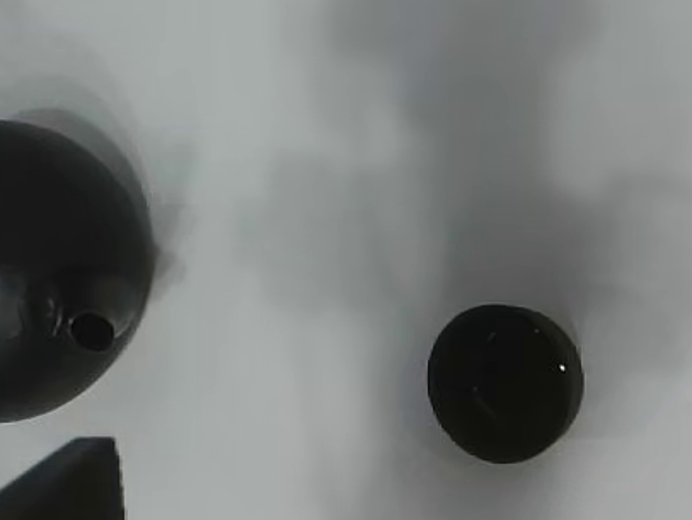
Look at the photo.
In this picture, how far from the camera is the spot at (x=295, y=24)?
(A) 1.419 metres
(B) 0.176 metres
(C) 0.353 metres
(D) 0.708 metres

C

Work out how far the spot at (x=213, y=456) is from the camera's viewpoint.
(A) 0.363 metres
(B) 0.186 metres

A

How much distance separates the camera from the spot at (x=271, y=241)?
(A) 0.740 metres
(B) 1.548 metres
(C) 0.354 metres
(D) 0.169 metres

C

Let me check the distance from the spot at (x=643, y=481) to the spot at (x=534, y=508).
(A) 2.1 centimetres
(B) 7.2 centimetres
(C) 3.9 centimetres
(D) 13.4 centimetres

C

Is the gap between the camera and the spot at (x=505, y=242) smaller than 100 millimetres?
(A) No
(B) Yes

A

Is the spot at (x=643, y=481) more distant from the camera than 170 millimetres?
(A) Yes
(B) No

A

